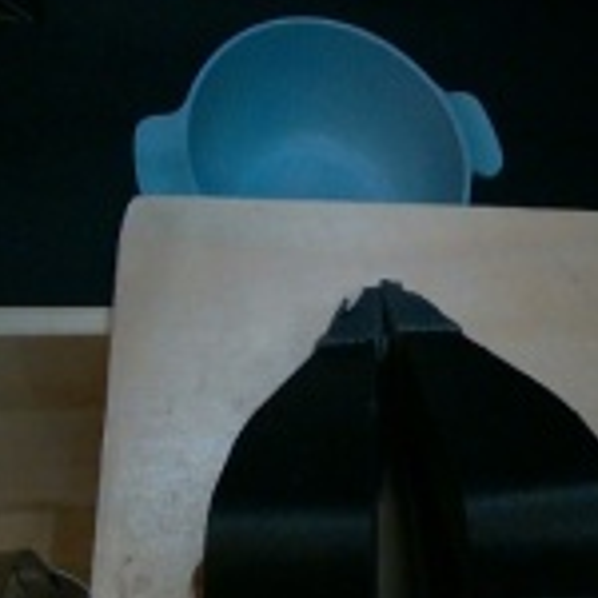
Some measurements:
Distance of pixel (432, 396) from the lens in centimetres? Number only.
9.5
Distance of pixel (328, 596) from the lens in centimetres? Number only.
7.2
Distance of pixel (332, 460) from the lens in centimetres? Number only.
8.2
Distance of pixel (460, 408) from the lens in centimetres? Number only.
9.0
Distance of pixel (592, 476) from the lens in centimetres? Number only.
7.4
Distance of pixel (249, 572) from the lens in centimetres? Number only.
7.3
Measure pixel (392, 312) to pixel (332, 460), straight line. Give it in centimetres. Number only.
4.5
